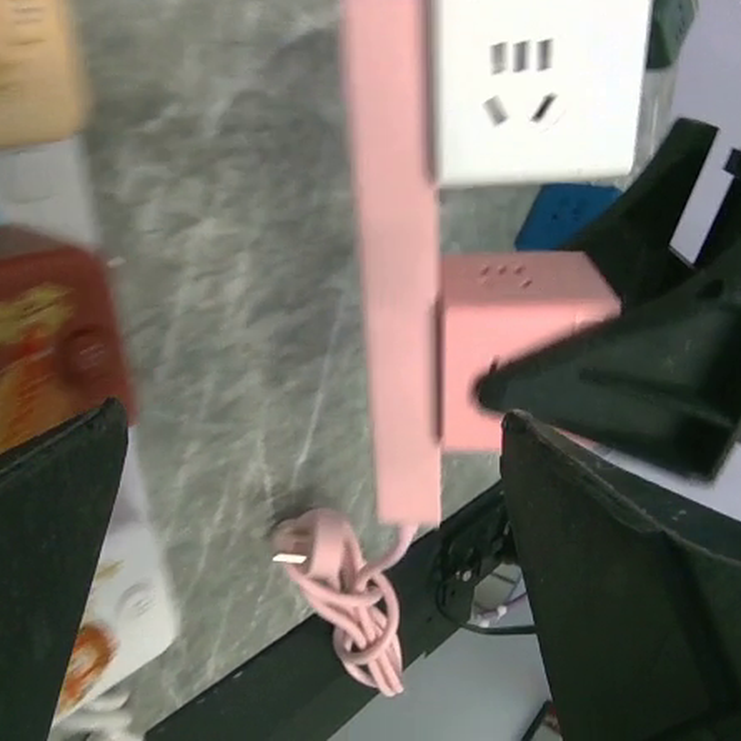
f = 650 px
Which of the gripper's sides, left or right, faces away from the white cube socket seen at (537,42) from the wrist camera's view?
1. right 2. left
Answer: 2.
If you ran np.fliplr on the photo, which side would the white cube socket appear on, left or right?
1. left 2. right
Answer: 1.
